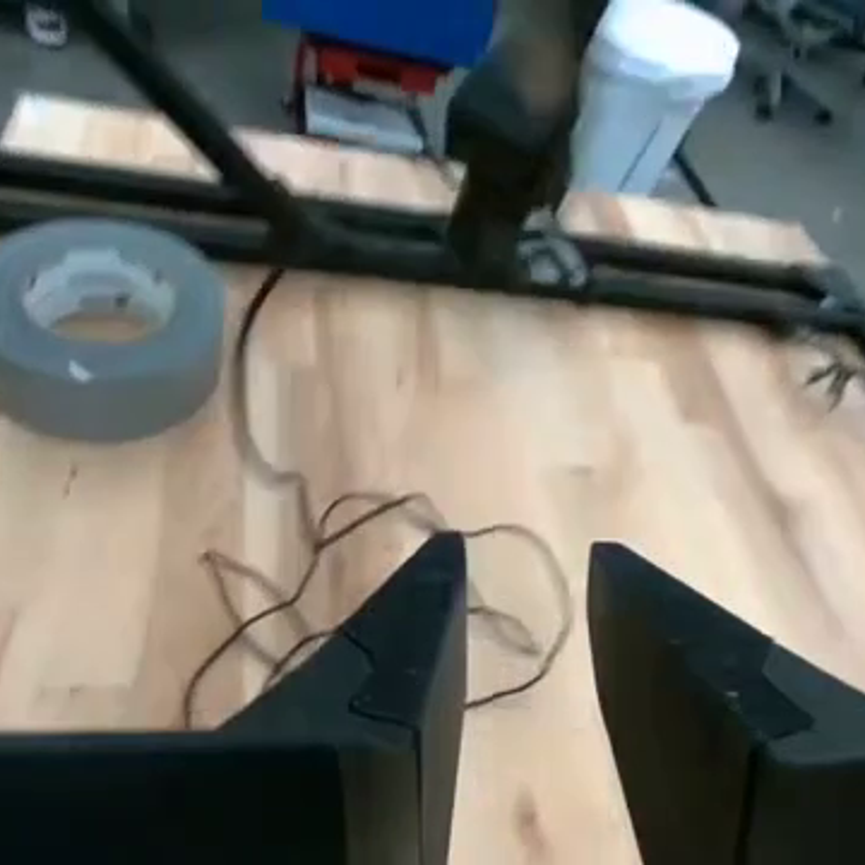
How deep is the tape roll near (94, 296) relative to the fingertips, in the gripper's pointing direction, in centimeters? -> Around 37.1 centimeters to go.
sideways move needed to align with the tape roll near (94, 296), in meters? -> For the tape roll near (94, 296): 0.231 meters left.
